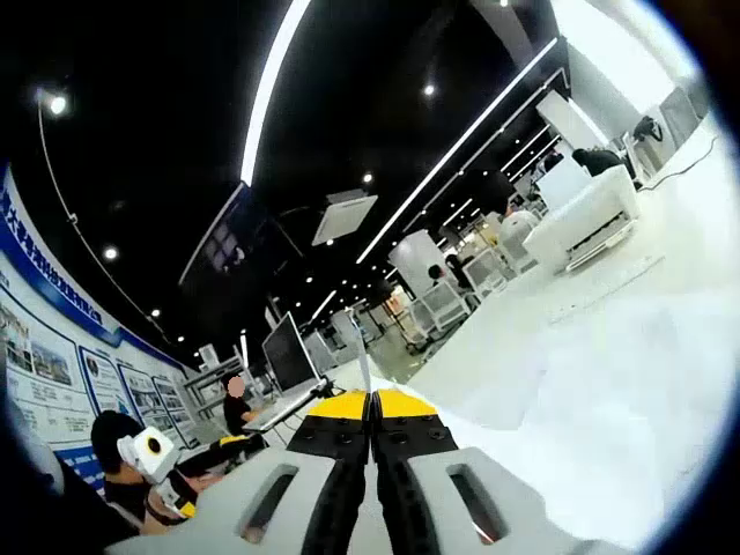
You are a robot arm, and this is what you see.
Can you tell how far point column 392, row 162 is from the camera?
I'd say 339.2 centimetres.
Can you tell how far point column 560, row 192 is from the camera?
I'd say 66.3 centimetres.
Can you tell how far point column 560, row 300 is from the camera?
I'd say 42.8 centimetres.
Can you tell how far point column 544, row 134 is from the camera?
I'd say 369.3 centimetres.
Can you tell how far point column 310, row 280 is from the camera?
I'd say 536.3 centimetres.
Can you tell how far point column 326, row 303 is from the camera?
I'd say 534.4 centimetres.
